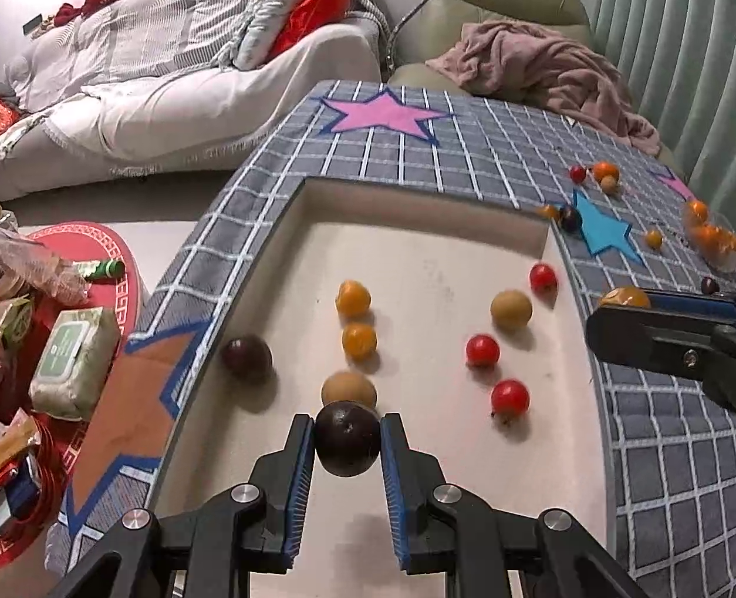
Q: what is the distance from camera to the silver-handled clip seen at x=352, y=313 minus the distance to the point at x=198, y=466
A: I can't see the silver-handled clip here.
Q: Find a white tray and give the pixel.
A: x=421, y=277
Q: I want to know how far the round dark purple fruit seen at x=347, y=439 is from the camera.
A: About 4.4 in from the camera.
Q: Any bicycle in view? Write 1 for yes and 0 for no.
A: 0
